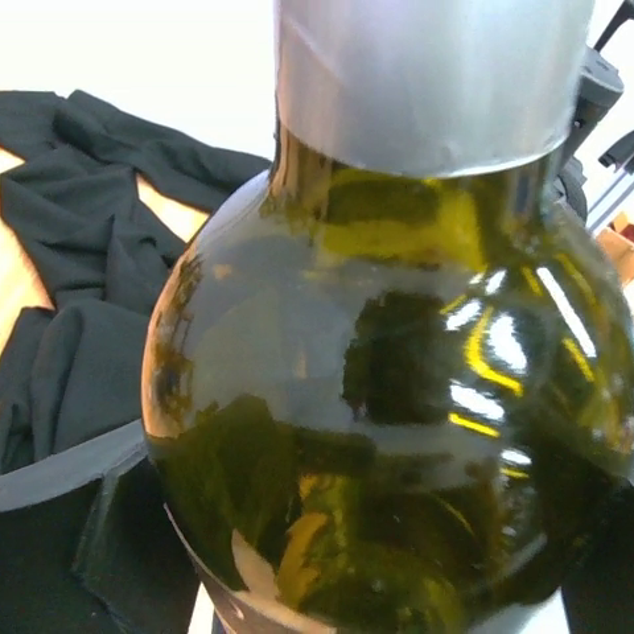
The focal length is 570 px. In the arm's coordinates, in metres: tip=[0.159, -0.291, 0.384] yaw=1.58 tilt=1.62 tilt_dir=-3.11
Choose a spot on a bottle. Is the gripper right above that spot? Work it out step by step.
Bottle: pixel (391, 399)
Spot straight below the gripper: below the picture
Error right in the picture ≈ -0.023 m
Error up in the picture ≈ -0.049 m, ignoring height (the point only appears above the landing spot because of the viewpoint)
Picture right, in the arm's axes = (cos(yaw), sin(yaw)) = (cos(1.58), sin(1.58)) = (-0.009, 1.000)
Picture up, in the arm's axes = (-sin(yaw), cos(yaw)) = (-1.000, -0.009)
Move = error right × picture right + error up × picture up = -0.023 × (-0.009, 1.000) + (-0.049) × (-1.000, -0.009) = (0.049, -0.023) m
New position = tip + move = (0.159, -0.291) + (0.049, -0.023) = (0.208, -0.314) m
Distance to move = √(0.049² + (-0.023)²) = 0.054 m
Lined up (within 0.02 m)? 0.054 ≥ 0.02, so no
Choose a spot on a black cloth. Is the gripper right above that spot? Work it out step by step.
Black cloth: pixel (79, 390)
Spot straight below the gripper: below the picture
Error right in the picture ≈ -0.124 m
Error up in the picture ≈ 0.154 m
Picture right, in the arm's axes = (cos(yaw), sin(yaw)) = (cos(1.58), sin(1.58)) = (-0.009, 1.000)
Picture up, in the arm's axes = (-sin(yaw), cos(yaw)) = (-1.000, -0.009)
Move = error right × picture right + error up × picture up = -0.124 × (-0.009, 1.000) + 0.154 × (-1.000, -0.009) = (-0.153, -0.125) m
New position = tip + move = (0.159, -0.291) + (-0.153, -0.125) = (0.006, -0.416) m
Distance to move = √((-0.153)² + (-0.125)²) = 0.198 m
Lined up (within 0.02 m)? 0.198 ≥ 0.02, so no
